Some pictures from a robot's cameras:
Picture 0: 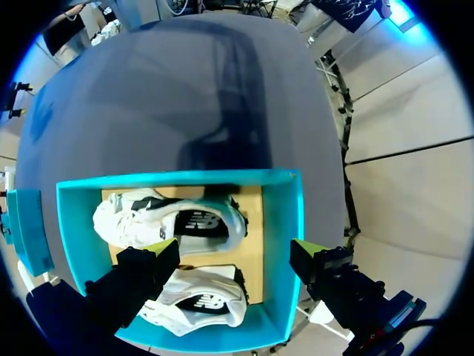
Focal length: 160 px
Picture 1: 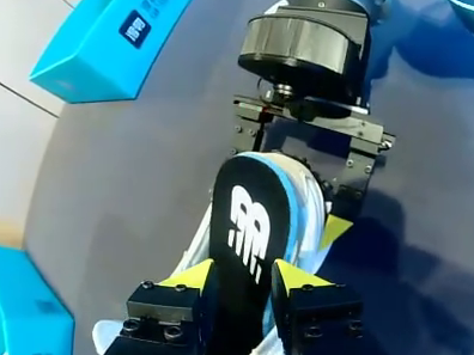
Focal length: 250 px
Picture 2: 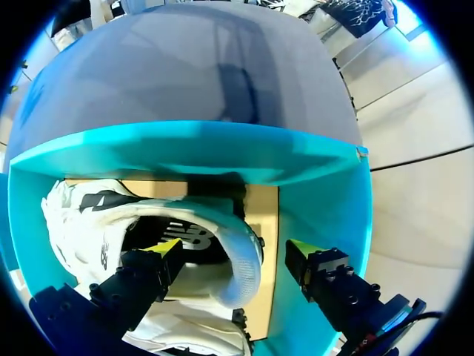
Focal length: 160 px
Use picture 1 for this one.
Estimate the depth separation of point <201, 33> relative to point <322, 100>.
22 cm
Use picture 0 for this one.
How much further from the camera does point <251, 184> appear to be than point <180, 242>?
4 cm
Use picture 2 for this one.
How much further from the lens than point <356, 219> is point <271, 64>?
16 cm
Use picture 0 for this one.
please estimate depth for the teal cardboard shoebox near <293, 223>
18 cm
